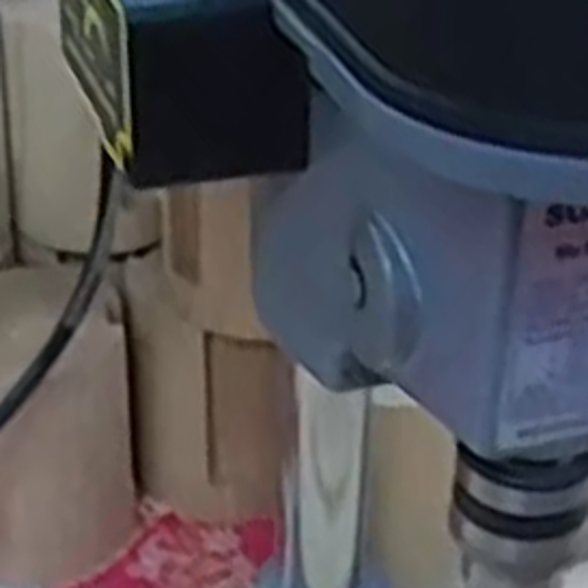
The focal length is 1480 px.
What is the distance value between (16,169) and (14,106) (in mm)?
29

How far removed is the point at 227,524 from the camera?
0.611 meters

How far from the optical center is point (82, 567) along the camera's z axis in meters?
0.586

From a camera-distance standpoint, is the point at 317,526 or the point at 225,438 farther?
the point at 225,438

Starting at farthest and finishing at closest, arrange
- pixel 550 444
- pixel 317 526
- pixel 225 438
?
pixel 225 438 > pixel 317 526 > pixel 550 444

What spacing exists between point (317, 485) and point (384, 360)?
0.610 ft

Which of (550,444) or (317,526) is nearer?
(550,444)

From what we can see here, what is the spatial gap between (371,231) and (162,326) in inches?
10.08

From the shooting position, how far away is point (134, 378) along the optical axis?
59.1cm

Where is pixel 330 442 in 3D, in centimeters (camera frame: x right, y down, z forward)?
(1.2, 5.0, 51.2)

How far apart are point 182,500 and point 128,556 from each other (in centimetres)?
3.2

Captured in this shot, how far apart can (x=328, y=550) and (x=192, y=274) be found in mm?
112

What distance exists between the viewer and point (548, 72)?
0.256m

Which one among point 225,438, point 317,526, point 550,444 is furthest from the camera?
point 225,438

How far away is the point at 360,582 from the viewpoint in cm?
53.0

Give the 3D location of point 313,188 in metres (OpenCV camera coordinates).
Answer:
(0.005, -0.025, 0.342)

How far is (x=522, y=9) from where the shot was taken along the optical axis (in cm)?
25.6

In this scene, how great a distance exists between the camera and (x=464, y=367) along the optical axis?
318mm

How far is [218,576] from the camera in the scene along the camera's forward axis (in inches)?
23.07

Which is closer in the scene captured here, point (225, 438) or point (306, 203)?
point (306, 203)

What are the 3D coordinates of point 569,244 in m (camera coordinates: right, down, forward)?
(0.055, -0.010, 0.295)

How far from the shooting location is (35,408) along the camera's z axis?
0.525 m

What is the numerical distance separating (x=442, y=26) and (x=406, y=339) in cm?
8.5
